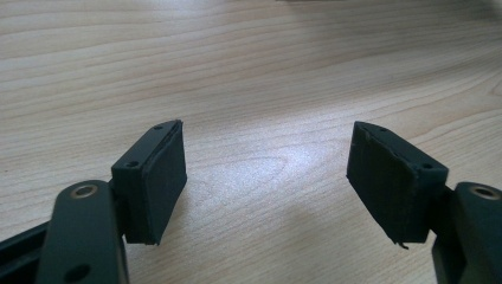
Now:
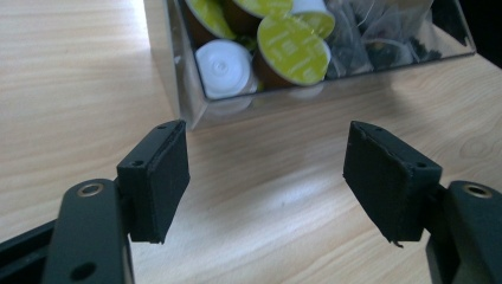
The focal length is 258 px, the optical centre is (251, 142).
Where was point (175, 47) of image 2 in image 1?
out of view
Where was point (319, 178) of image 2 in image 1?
[423, 61]
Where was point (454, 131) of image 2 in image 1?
out of view
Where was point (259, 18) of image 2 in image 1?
out of view
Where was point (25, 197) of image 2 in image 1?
[126, 32]
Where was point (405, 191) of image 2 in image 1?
on the gripper
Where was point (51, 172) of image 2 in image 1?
[148, 14]
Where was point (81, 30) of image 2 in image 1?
out of view
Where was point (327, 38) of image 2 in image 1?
out of view
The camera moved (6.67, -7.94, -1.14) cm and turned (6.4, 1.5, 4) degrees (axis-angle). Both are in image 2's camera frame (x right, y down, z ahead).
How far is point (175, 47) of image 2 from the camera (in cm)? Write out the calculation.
Same point in image 1: out of view, so can't triangulate
Depth by eye ≈ 17.1 cm
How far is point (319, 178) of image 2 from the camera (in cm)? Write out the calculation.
Same point in image 1: (423, 61)
Lens distortion: small
With the camera's turn undone = (423, 61) rotated by (-6.4, -1.5, -4) degrees = (404, 82)
Shift in y = 82 - 178 = -96 px
Pixels from centre = 82 - 142 = -60 px
Depth = (focal length * move down - pixels from centre * move ahead) / shift = (258 * (-7.94) - (-60) * (-1.14)) / (-96) = (-2048.52 - 68.4) / (-96) = -2116.92 / (-96) = 22.1 cm
